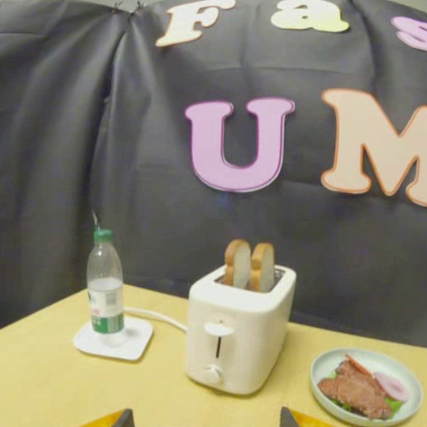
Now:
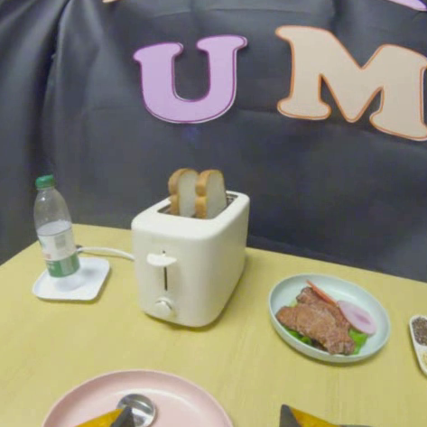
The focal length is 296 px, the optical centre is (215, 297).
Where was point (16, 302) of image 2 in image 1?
[55, 351]
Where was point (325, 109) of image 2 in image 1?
[366, 182]
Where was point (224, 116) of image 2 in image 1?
[270, 186]
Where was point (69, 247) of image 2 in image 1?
[117, 306]
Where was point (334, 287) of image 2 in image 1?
[370, 360]
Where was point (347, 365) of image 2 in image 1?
out of view
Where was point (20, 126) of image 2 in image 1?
[71, 173]
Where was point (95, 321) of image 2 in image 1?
[137, 380]
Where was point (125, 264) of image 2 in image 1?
[168, 329]
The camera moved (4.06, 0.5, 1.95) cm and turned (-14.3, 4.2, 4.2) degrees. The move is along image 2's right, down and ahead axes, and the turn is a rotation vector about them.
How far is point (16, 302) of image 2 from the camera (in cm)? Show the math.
In image 1: (55, 351)
Lens distortion: too large to triangulate
Depth ~ 45.2 cm
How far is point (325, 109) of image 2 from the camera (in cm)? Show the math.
In image 1: (366, 182)
Lens distortion: too large to triangulate
Depth ~ 47.6 cm
